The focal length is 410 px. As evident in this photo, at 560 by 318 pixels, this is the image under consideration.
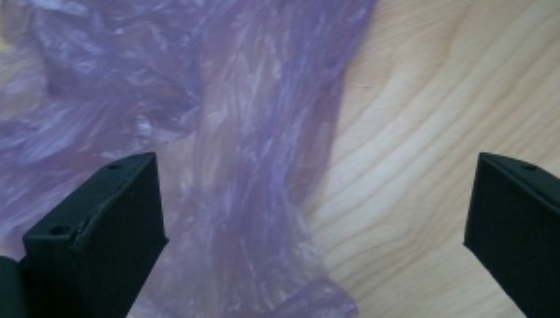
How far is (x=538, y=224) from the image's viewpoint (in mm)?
75

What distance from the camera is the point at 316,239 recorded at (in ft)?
0.48

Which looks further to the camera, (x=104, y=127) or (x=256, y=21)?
(x=256, y=21)

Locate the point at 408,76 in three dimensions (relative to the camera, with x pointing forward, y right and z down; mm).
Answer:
(189, 60, -38)

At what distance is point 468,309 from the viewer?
0.13m

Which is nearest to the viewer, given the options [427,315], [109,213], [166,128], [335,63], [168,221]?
[109,213]

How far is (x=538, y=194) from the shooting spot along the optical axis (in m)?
0.08

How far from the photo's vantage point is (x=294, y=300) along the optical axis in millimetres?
134

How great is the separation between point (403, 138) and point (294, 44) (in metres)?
0.08

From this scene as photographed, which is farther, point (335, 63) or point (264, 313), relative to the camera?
point (335, 63)

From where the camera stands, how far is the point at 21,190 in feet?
0.54

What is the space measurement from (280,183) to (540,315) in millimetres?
101

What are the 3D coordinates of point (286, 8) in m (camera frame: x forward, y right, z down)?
(0.220, 0.004, -0.080)

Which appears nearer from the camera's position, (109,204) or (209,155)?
(109,204)

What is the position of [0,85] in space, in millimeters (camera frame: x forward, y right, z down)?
(200, -137, -36)

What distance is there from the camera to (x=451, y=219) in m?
0.15

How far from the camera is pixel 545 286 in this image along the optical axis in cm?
7.4

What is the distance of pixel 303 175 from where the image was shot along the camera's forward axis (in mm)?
162

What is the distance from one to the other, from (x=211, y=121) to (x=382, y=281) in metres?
0.10

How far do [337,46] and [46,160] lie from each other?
5.63 inches

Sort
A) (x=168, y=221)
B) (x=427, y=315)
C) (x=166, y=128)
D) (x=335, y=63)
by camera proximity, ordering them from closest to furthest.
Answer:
1. (x=427, y=315)
2. (x=168, y=221)
3. (x=166, y=128)
4. (x=335, y=63)

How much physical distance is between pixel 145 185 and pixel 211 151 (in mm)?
78

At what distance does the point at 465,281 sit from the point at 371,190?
0.04 m
